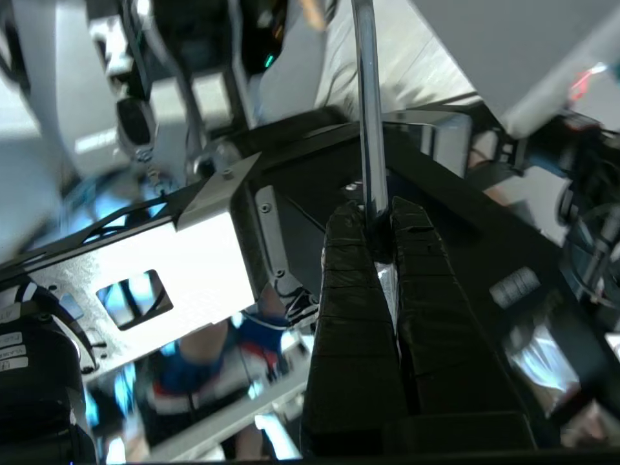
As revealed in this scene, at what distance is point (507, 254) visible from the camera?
316mm

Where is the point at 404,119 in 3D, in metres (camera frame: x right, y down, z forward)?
(0.107, -0.128, 0.470)

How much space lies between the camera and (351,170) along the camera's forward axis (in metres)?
0.409

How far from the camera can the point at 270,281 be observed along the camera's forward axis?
18.61 inches

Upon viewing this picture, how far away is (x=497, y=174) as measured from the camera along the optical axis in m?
0.564

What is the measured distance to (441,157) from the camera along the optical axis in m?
0.479

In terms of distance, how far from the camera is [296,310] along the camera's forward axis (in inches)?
20.48

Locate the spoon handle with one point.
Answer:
(369, 129)

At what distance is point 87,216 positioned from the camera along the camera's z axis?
146.9 centimetres

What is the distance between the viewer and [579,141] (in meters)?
0.482

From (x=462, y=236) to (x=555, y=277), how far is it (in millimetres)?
76

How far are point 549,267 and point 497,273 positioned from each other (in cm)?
4.2

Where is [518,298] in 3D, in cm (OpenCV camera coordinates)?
(15.0, 4.8, 29.1)

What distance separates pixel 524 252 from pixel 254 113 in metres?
0.689

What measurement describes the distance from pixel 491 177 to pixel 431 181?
0.765 ft
